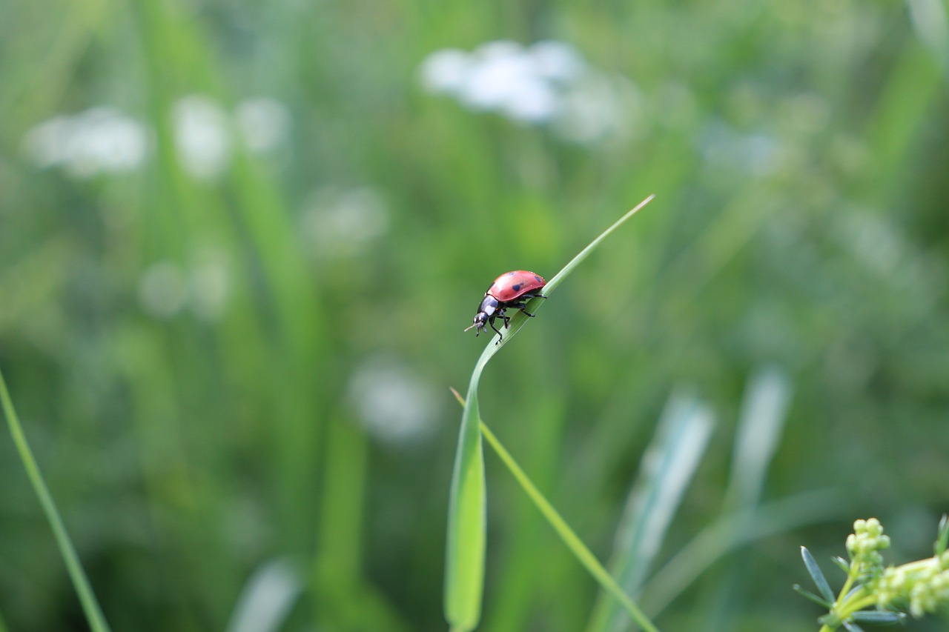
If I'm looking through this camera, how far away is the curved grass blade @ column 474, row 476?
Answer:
11.7 cm.
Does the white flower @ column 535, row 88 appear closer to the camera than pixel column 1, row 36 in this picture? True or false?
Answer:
True.
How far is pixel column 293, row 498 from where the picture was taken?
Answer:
21.7 cm.
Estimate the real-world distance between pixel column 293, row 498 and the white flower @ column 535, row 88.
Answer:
7.9 cm.
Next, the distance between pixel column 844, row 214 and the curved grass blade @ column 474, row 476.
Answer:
11.0 cm.
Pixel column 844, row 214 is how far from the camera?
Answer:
20.6 cm.
